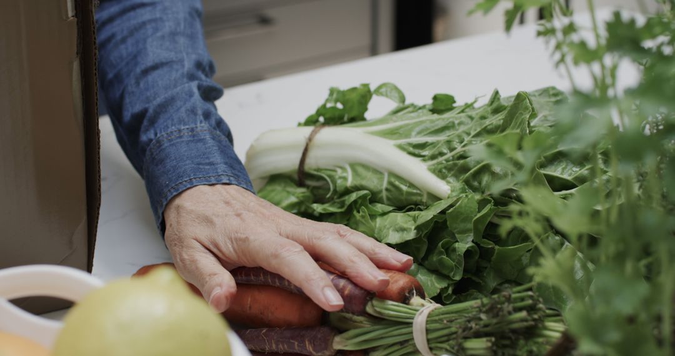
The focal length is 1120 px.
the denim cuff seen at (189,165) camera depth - 88 centimeters
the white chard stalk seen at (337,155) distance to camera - 93 centimeters
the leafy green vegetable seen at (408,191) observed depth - 88 centimeters
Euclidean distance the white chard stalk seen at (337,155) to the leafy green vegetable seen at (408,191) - 8 centimeters
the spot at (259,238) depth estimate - 80 centimeters
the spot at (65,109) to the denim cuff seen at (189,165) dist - 14 centimeters
